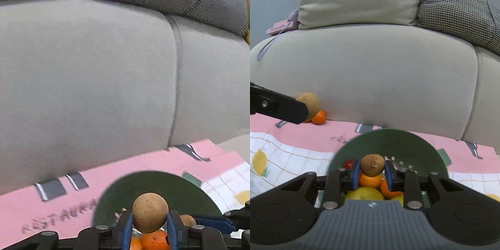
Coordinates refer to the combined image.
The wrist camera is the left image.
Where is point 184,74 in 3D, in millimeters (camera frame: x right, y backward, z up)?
(115, -474, 101)

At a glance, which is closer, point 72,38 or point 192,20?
point 72,38

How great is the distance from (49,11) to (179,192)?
31.7 centimetres

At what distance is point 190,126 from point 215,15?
0.857 feet

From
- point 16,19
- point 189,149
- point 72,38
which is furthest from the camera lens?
point 189,149

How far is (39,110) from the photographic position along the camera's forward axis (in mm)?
331

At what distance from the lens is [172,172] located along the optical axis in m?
0.433

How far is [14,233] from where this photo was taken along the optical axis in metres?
0.272

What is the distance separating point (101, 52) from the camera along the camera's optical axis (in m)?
0.367

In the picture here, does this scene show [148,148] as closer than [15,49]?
No

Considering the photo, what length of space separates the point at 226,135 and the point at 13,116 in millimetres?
517

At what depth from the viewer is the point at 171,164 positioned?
0.453m

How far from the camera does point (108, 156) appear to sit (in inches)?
16.54

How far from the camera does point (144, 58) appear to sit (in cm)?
41.3

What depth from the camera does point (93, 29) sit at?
0.354 m

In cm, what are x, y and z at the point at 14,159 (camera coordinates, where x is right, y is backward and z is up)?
(-15.8, -32.4, -4.3)

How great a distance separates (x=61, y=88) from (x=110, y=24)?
12.8cm
